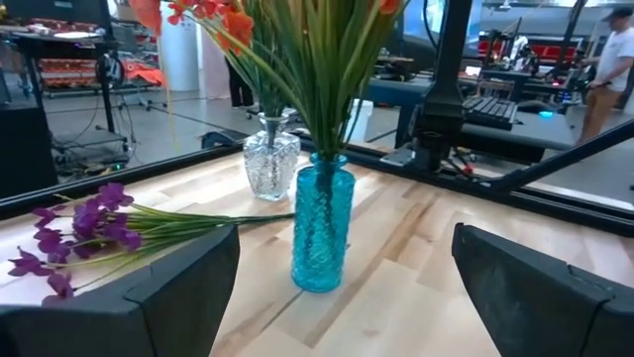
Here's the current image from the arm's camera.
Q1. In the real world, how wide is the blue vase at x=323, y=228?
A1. Looks like 5.3 centimeters.

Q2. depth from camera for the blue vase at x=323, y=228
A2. About 29.8 centimeters from the camera.

